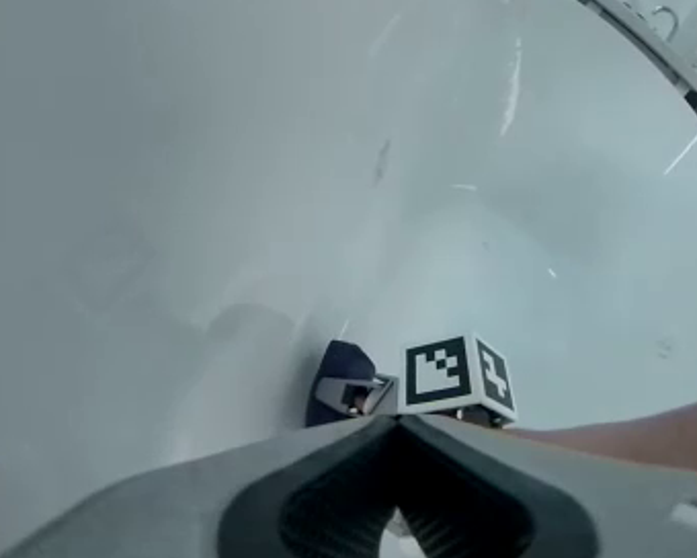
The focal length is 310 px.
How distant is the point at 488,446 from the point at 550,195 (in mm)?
765

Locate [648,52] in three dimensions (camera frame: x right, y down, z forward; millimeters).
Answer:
(915, -730, 554)

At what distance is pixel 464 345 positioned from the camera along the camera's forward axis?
0.744 ft

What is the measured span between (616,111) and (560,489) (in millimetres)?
911

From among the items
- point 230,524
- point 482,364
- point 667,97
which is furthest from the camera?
point 667,97

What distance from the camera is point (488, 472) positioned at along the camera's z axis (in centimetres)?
6.4

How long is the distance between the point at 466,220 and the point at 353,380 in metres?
0.513

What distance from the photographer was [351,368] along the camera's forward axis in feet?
1.139

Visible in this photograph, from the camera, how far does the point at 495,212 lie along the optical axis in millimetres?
677

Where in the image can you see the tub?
(156, 163)

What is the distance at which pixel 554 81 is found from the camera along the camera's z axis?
0.580 m

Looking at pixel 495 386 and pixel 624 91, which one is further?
pixel 624 91

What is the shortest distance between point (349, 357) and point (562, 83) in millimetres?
815

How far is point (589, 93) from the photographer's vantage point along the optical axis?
55.9cm

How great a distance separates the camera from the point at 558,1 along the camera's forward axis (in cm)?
49.4

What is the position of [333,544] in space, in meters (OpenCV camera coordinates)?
(-0.007, 0.074, 0.072)

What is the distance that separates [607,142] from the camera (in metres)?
0.556

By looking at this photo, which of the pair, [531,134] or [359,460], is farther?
[531,134]

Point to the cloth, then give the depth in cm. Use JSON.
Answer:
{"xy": [343, 380], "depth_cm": 30.7}
